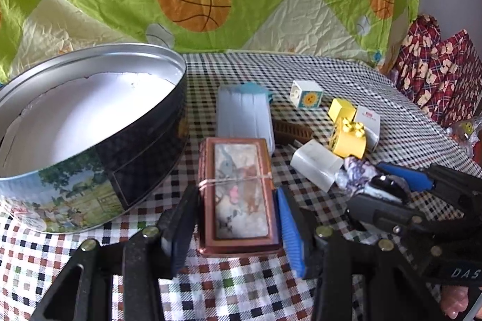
**To grasp the copper-brown rectangular box at column 238, row 224, what opening width is needed in m? Return JSON.**
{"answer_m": 0.039}

**How far is the copper-brown rectangular box at column 238, row 224 from me, looking through this camera in m? Return JSON.**
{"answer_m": 0.102}

